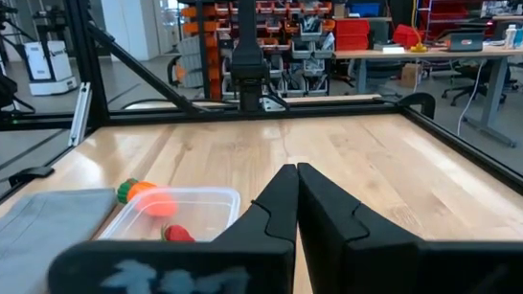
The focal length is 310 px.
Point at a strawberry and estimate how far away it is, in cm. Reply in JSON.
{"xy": [174, 233], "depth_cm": 32.7}
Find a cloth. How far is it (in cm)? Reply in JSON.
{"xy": [54, 220], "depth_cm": 36.7}
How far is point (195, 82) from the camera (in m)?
2.515
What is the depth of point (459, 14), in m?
3.373
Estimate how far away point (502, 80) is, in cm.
229.9
